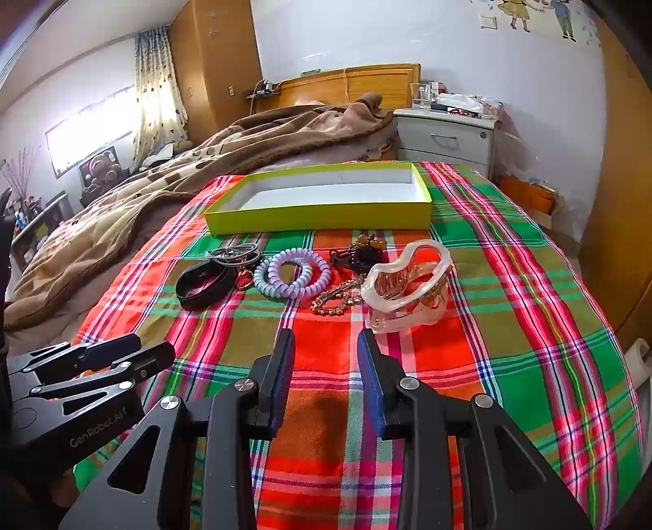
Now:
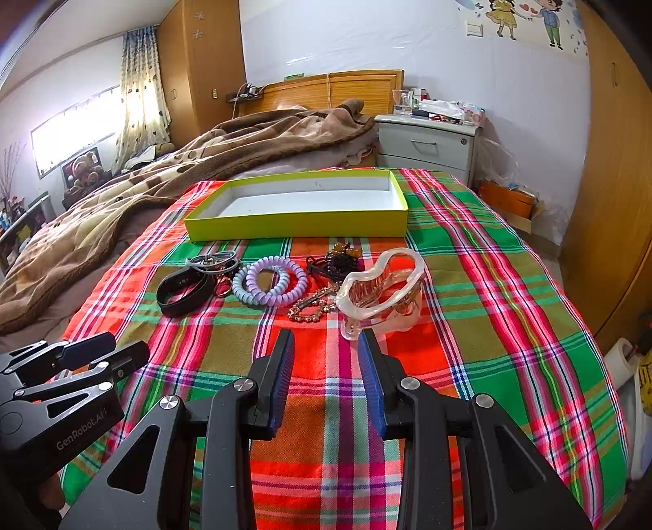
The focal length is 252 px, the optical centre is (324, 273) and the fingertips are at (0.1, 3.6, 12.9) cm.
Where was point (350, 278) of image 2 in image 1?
[375, 269]
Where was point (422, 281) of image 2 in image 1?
[448, 274]
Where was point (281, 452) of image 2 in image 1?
[302, 449]
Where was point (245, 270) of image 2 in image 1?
[266, 262]
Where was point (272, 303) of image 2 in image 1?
[295, 295]
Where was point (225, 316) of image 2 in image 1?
[247, 308]
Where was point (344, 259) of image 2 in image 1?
[368, 251]
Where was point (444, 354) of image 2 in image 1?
[470, 348]
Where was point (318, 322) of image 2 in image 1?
[341, 315]
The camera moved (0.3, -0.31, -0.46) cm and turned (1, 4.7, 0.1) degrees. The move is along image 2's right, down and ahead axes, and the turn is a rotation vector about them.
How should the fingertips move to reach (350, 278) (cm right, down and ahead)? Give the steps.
Same point in image 1: (375, 269)
Lens distortion: small
Without the rotation = (375, 269) rotated by (-1, -4.7, -0.1) degrees = (354, 273)
Disparity in y = 273 − 278 = -5 px, too small to triangulate
Estimated depth ≈ 17.2 cm
Right of the camera = (x − centre x) × depth ÷ focal length = (350 − 324) × 17.2 ÷ 252 = 1.8 cm
Down from the camera = (y − centre y) × depth ÷ focal length = (278 − 273) × 17.2 ÷ 252 = 0.3 cm
Offset = (right, down, depth) − fingertips = (1.8, 0.3, 17.2) − (0.1, 3.6, 12.9) = (1.7, -3.3, 4.3) cm
Would the fingertips close on that exact spot? no
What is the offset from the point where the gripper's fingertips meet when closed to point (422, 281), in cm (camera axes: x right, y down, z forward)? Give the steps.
Same point in image 1: (448, 274)
Lens distortion: small
Without the rotation = (448, 274) rotated by (-1, -4.7, -0.1) degrees = (423, 278)
Disparity in y = 278 − 281 = -3 px, too small to triangulate
Estimated depth ≈ 16.7 cm
Right of the camera ≈ 6.9 cm
Down from the camera ≈ 0.5 cm
Offset = (right, down, depth) − fingertips = (6.9, 0.5, 16.7) − (0.1, 3.6, 12.9) = (6.8, -3.1, 3.8) cm
Would the fingertips close on that exact spot? no
